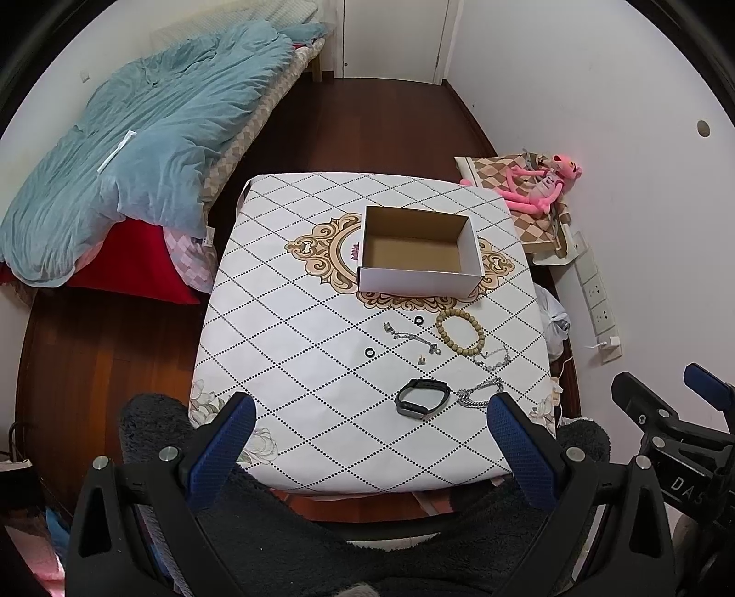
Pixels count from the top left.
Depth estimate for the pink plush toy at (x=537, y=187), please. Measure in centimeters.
80.8 centimeters.

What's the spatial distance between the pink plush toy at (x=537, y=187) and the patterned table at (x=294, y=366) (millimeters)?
980 millimeters.

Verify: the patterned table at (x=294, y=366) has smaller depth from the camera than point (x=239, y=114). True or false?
True.

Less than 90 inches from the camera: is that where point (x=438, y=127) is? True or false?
True.

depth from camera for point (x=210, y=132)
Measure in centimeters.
49.1 centimeters.

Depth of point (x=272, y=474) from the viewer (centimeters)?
31.8 centimeters.

